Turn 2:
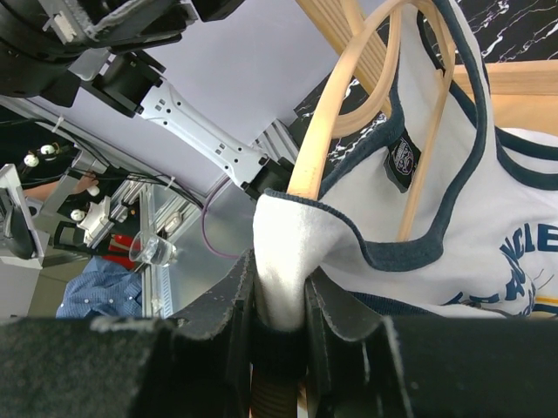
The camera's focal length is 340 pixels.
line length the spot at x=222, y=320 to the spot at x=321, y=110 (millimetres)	101
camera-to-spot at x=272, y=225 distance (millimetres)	116
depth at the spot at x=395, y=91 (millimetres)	216
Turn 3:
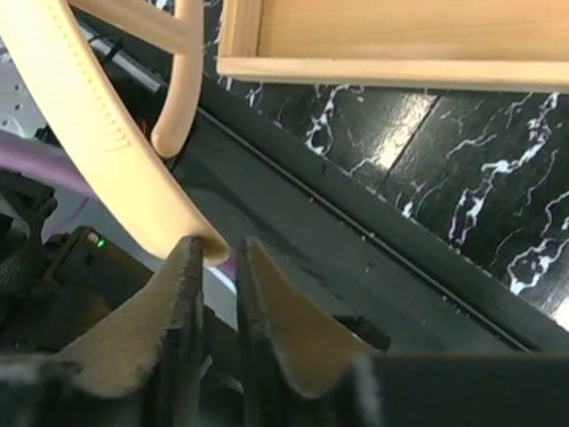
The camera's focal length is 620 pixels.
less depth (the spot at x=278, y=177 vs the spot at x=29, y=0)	spot at x=29, y=0
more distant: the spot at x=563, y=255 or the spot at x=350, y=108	spot at x=350, y=108
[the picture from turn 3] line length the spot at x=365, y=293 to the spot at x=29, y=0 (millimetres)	488
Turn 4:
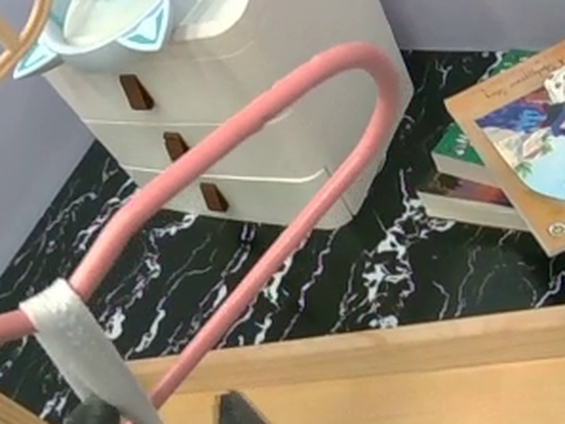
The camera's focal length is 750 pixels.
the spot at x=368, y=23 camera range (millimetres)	733
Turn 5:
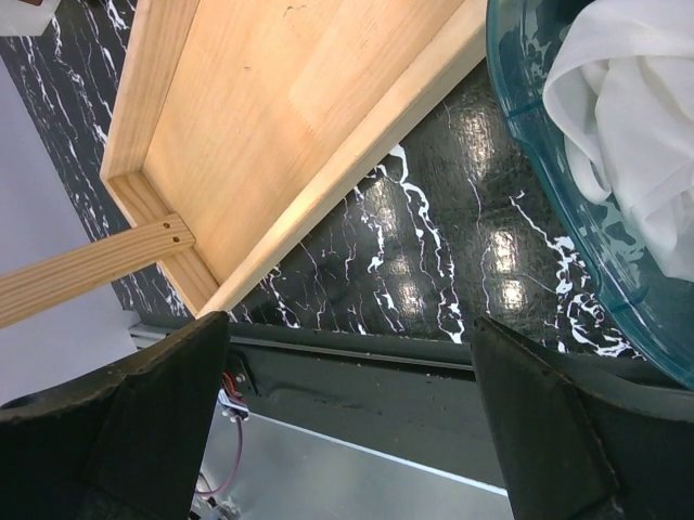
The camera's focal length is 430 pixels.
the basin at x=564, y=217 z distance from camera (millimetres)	193
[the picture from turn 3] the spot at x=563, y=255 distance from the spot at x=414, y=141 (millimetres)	146
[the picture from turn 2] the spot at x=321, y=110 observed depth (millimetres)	143
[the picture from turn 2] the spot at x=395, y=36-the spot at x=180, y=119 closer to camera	spot at x=395, y=36
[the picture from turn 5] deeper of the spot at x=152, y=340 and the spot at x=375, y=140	spot at x=152, y=340
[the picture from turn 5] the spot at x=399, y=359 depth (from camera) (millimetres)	418
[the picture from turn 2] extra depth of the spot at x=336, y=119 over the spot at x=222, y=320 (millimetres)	69
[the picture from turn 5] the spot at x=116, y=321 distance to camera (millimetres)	860
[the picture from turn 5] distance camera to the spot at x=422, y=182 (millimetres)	323
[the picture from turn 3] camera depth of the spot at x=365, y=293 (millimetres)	572
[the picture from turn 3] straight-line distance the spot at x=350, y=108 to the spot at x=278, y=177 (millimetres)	98
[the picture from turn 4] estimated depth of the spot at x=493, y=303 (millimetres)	631
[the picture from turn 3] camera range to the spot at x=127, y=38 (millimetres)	711
